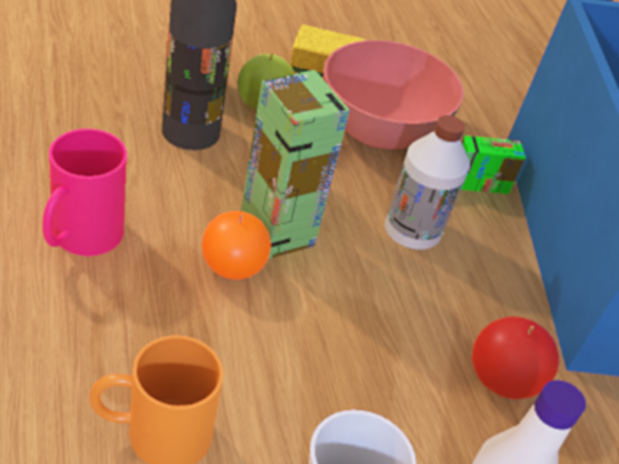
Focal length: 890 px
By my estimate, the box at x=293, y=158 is 90.0 cm from the camera.
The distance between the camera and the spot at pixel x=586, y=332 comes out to 92.4 cm.
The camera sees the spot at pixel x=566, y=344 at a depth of 96.7 cm.
